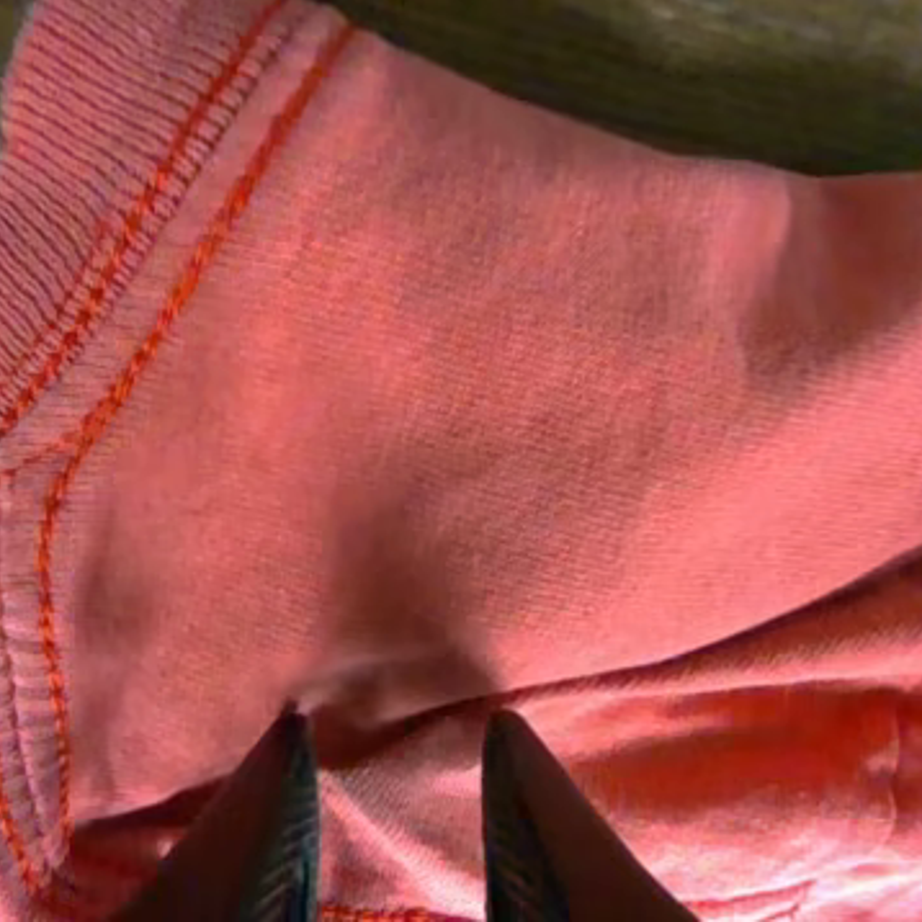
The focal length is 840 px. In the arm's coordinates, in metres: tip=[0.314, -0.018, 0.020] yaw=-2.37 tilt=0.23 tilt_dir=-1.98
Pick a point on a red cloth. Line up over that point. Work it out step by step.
Red cloth: at (475, 410)
Where the gripper would land: (371, 663)
Error right in the picture ~ 0.014 m
Error up in the picture ~ 0.034 m
Picture right, in the arm's axes = (cos(yaw), sin(yaw)) = (cos(-2.37), sin(-2.37)) = (-0.717, -0.697)
Picture up, in the arm's axes = (-sin(yaw), cos(yaw)) = (0.697, -0.717)
Move = error right * picture right + error up * picture up = 0.014 * (-0.717, -0.697) + 0.034 * (0.697, -0.717) = (0.014, -0.034) m
New position = tip + move = (0.314, -0.018) + (0.014, -0.034) = (0.328, -0.052) m
Length of the move = sqrt(0.014**2 + (-0.034)**2) = 0.037 m
Lined up before moving (within 0.02 m)? 0.037 >= 0.02, so no
